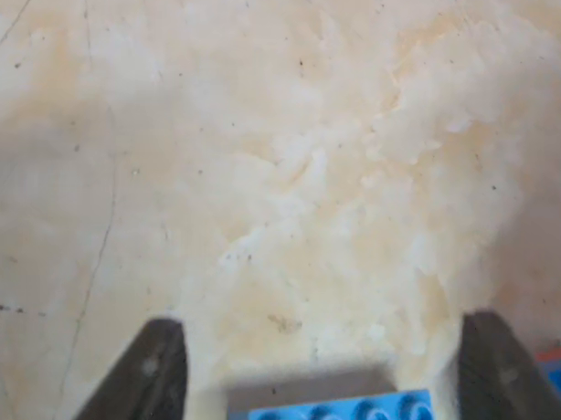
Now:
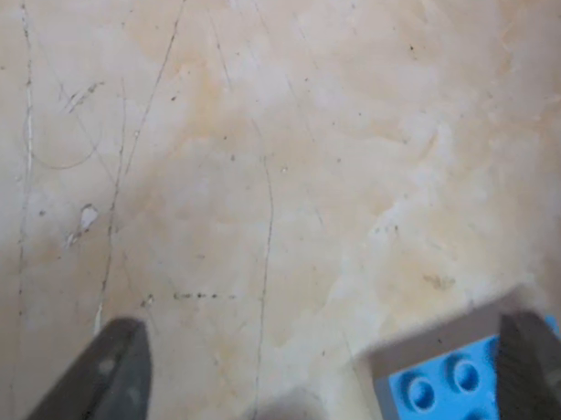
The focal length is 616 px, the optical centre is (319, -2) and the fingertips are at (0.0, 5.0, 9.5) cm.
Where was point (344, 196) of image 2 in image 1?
[199, 213]
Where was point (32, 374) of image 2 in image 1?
out of view
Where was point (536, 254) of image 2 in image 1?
[390, 305]
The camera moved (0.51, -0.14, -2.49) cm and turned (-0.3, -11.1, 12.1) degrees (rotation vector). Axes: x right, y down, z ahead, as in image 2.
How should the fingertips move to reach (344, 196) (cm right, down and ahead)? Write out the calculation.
In image 1: (199, 213)
Lens distortion: small, but non-square pixels can throw off triangulation
Depth ≈ 24.2 cm
Right of the camera ≈ 1.0 cm
Down from the camera ≈ 7.3 cm
Offset = (right, down, depth) - fingertips = (1.0, 7.3, 24.2) - (0.0, 5.0, 9.5) = (1.0, 2.3, 14.7) cm
Between the fingers? no
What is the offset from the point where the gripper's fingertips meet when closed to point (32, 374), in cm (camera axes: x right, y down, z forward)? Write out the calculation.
In image 1: out of view, so can't triangulate
Depth ≈ 19.5 cm
Right of the camera ≈ -9.1 cm
Down from the camera ≈ 11.2 cm
Offset = (right, down, depth) - fingertips = (-9.1, 11.2, 19.5) - (0.0, 5.0, 9.5) = (-9.1, 6.2, 10.0) cm
Between the fingers? no
